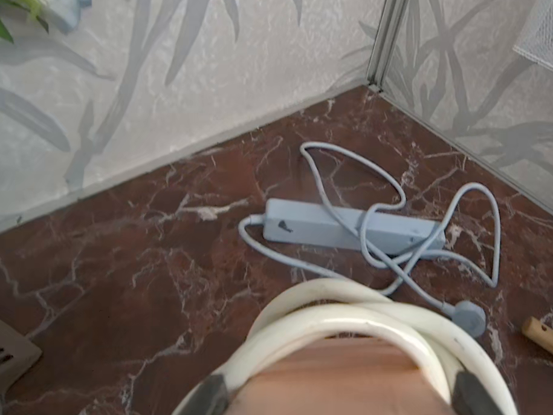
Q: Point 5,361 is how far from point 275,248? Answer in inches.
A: ~10.3 inches
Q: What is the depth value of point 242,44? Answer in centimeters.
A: ~60.1 centimeters
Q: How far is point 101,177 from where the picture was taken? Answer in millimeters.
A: ~578 millimeters
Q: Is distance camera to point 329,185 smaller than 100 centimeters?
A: yes
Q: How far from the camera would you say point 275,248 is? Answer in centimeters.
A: ~51.2 centimeters
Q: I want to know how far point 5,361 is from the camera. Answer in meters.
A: ~0.396 meters
